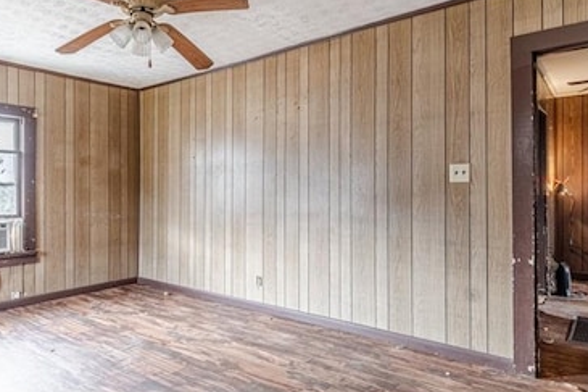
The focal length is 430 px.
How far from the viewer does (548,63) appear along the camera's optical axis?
4790 mm

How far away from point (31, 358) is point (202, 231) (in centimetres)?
226

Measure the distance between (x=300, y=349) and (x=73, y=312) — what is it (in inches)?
99.1

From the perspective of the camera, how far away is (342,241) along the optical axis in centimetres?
389

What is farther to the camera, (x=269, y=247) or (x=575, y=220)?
(x=575, y=220)

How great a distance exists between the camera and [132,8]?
2422mm

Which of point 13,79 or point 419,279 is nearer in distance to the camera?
point 419,279

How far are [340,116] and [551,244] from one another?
4001 millimetres

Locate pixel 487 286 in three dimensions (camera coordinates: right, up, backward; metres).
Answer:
(1.35, -0.63, -3.17)

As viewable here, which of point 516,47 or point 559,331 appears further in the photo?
point 559,331

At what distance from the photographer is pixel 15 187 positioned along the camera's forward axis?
176 inches

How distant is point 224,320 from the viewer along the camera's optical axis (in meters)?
4.16

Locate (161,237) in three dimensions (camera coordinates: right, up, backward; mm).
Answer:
(-1731, -541, -5437)

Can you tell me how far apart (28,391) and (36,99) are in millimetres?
3293

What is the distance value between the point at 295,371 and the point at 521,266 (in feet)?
5.52

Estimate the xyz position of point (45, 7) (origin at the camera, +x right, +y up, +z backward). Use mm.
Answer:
(-1884, 1426, -3051)

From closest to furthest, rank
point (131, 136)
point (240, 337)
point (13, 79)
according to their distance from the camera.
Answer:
1. point (240, 337)
2. point (13, 79)
3. point (131, 136)

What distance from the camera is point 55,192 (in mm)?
4769

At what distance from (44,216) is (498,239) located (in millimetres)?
4551

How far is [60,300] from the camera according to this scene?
4750 mm

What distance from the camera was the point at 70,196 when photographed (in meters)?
4.92

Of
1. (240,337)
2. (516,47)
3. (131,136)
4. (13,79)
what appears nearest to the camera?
(516,47)

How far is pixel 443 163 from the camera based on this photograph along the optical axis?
132 inches
